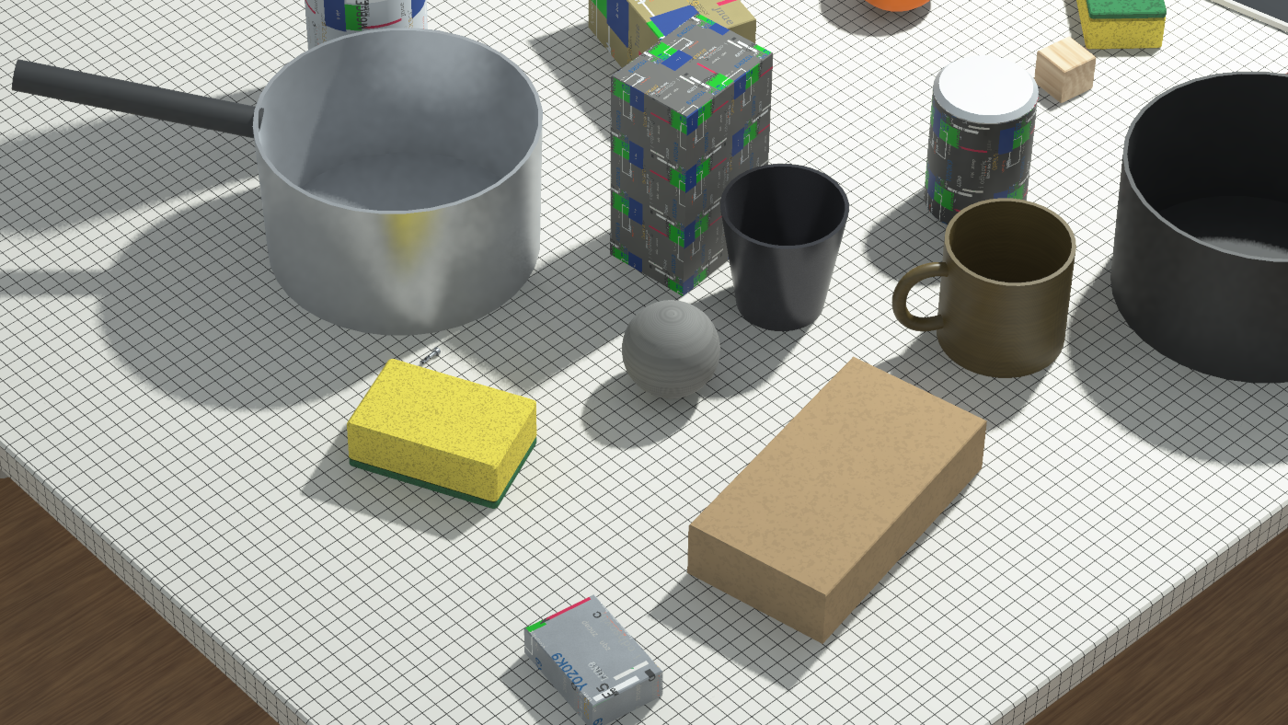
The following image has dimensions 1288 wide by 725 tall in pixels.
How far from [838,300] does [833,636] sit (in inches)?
12.42

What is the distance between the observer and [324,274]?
2.454 meters

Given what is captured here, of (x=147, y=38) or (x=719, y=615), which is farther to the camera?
(x=147, y=38)

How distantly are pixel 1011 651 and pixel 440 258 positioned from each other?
0.478m

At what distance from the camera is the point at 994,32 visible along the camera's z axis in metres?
2.725

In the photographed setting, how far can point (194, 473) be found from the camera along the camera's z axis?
2.379 m

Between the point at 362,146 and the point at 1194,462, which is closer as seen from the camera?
the point at 1194,462

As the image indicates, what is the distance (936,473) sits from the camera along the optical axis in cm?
232.1

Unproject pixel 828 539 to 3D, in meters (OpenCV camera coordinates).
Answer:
(0.117, 0.113, 2.277)

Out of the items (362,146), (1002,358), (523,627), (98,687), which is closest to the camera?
(523,627)

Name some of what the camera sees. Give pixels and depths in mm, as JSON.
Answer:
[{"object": "pot", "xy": [376, 155], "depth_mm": 2609}, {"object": "can", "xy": [979, 134], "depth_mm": 2491}]

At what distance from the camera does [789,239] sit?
250.8cm

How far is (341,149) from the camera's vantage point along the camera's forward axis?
2592 millimetres

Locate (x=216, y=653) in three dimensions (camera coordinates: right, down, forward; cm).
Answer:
(-27.3, 18.6, 228.3)

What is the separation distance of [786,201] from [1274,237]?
0.358 meters

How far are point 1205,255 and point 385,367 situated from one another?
553 mm

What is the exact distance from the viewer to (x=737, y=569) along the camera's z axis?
7.486 feet

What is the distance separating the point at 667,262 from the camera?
249.8 cm
